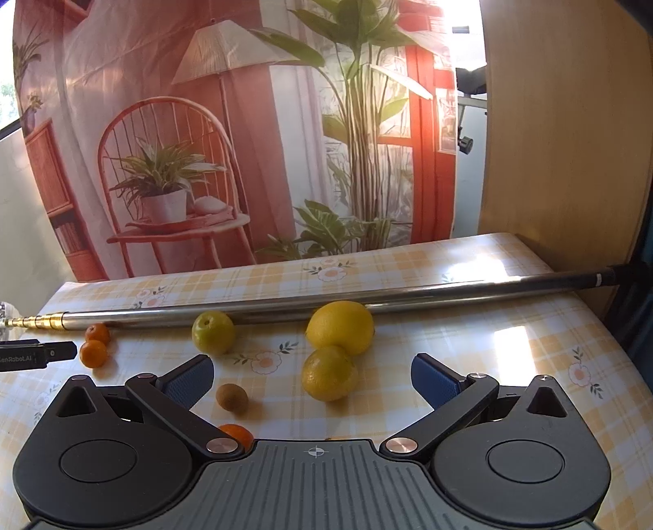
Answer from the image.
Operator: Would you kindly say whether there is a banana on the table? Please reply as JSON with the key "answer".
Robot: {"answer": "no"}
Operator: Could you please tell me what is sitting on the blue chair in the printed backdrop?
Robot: The chair is pinkish-red; a potted plant.
Operator: what depth is the long telescopic metal pole near (286, 307) at
Robot: 329 mm
Operator: please estimate depth for pixel (385, 482)
Robot: 46 mm
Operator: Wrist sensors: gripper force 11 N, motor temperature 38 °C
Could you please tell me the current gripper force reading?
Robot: 11 N
Operator: Measure how far the long telescopic metal pole near (286, 307) and pixel (385, 482) are from each other.
Robot: 286 mm
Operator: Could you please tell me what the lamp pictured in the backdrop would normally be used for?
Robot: Lighting a room.
